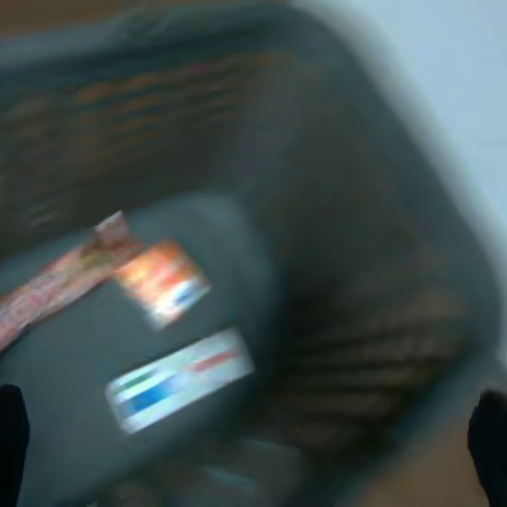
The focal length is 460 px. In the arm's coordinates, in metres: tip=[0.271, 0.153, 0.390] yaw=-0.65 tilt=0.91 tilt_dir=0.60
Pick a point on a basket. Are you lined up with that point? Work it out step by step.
Basket: at (203, 117)
Spot straight below the gripper: (99, 433)
Error right in the image ≈ 0.039 m
Error up in the image ≈ 0.248 m
Image right, in the arm's axes = (cos(yaw), sin(yaw)) = (cos(-0.65), sin(-0.65)) = (0.796, -0.605)
Image up, in the arm's axes = (-sin(yaw), cos(yaw)) = (0.605, 0.796)
Move = error right × image right + error up × image up = 0.039 × (0.796, -0.605) + 0.248 × (0.605, 0.796) = (0.181, 0.174) m
Target = tip + move = (0.271, 0.153) + (0.181, 0.174) = (0.452, 0.327) m
Length of the move = √(0.181² + 0.174²) = 0.251 m
Lined up (within 0.02 m)? 0.251 ≥ 0.02, so no
